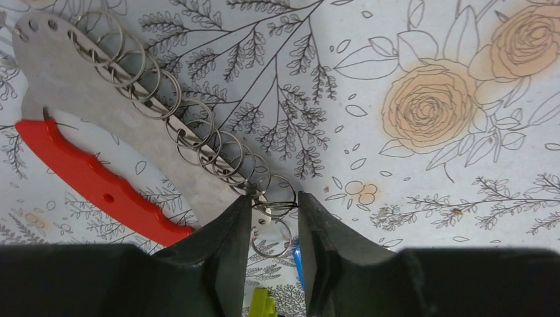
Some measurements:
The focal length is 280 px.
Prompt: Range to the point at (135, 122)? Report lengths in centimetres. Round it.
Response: approximately 14 cm

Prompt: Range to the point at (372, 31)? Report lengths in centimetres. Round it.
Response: approximately 11 cm

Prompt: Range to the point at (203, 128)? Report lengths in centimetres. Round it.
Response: approximately 14 cm

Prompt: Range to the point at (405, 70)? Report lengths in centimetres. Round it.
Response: approximately 12 cm

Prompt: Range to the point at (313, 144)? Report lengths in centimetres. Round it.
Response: approximately 14 cm

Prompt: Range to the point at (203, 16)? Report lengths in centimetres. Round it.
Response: approximately 12 cm

